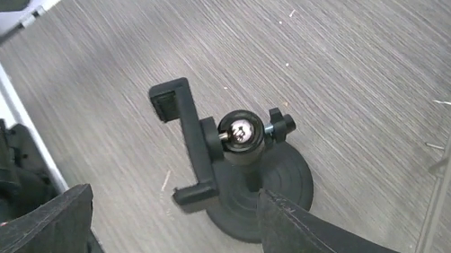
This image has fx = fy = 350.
Is the gripper currently to the right of the phone stand at pixel (241, 156), so that it must move left? True or false?
=> false
Tell me how much farther the gripper must advance to line up with the phone stand at pixel (241, 156). Tell me briefly.
=> 1.8 inches ahead.
